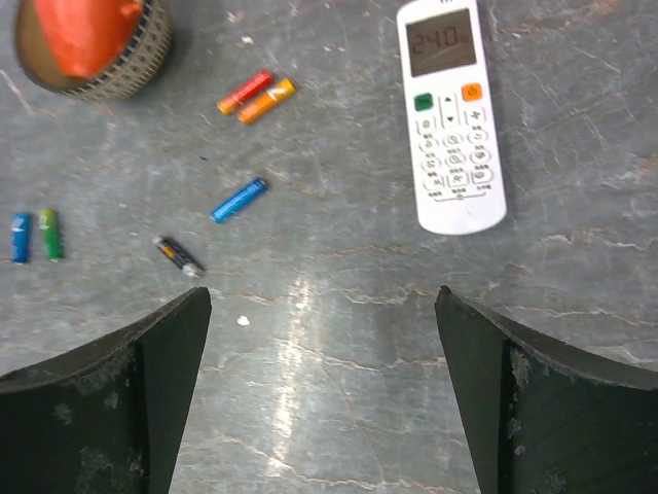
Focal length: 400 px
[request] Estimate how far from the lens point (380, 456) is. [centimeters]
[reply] Around 23.2cm
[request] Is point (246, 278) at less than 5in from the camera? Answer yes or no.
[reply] No
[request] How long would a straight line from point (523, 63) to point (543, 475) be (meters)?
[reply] Around 0.233m
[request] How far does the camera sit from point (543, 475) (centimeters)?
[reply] Around 8.0cm
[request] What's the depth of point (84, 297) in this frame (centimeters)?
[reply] Around 30.7cm
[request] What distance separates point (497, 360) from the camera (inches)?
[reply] Around 3.9in
